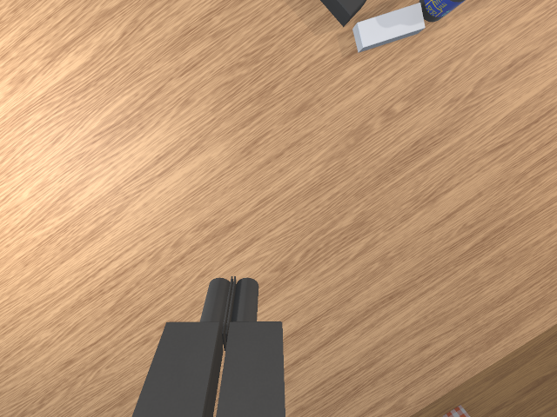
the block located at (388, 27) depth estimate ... 388 millimetres.
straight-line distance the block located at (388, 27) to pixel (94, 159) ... 448 millimetres.
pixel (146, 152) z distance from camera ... 418 millimetres.
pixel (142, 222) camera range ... 436 millimetres.
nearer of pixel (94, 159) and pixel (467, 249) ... Pixel (94, 159).
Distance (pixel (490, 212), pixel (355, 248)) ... 227 millimetres.
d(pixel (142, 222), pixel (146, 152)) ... 105 millimetres.
